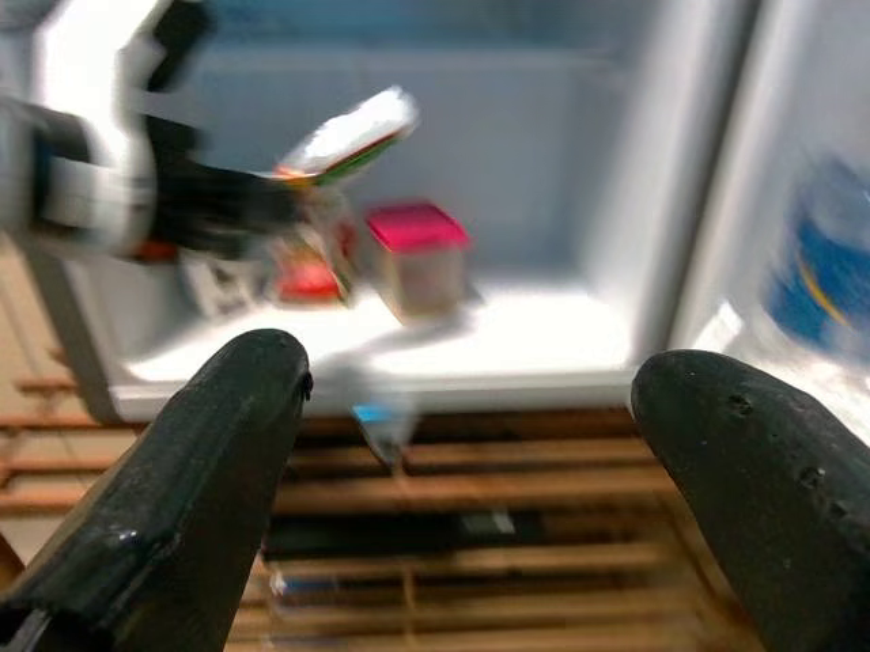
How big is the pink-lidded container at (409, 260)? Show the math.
Physical size ≈ 7.3 cm
Opposite edges: (375, 266), (465, 251)
Apparent size = sqrt((465 - 375)^2 + (266 - 251)^2) = 91 px
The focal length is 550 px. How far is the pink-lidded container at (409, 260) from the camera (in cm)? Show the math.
Distance from the camera = focal length * physical size / apparent size = 550 * 7.3 / 91 = 44.1 cm
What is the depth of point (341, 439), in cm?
38.5
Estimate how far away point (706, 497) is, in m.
0.08
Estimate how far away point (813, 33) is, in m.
0.21
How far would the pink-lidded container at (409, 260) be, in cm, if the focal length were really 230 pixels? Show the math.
Distance from the camera = focal length * physical size / apparent size = 230 * 7.3 / 91 = 18.5 cm
